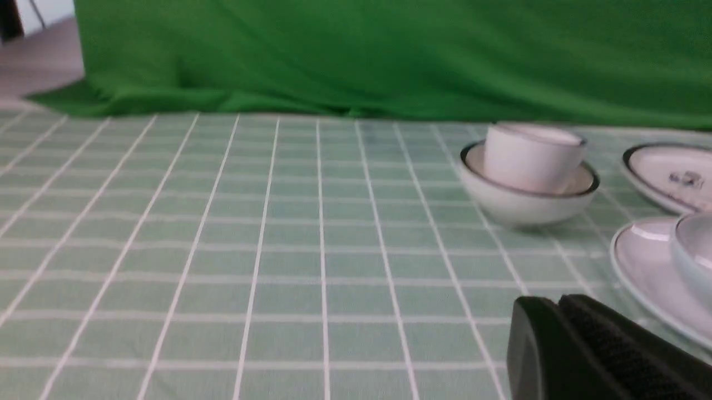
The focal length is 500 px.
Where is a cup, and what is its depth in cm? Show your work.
Position in the image: (532, 151)
Opposite edges: (485, 150), (578, 165)
Apparent size = √((578 - 485)² + (165 - 150)²) = 94 px
Physical size ≈ 7.2 cm
Distance from the camera = focal length · physical size / apparent size = 500 · 7.2 / 94 = 38.3 cm
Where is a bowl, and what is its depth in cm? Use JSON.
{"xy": [691, 235], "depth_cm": 37.1}
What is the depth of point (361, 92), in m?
0.64
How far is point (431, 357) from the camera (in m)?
0.30
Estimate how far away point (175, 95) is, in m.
0.60
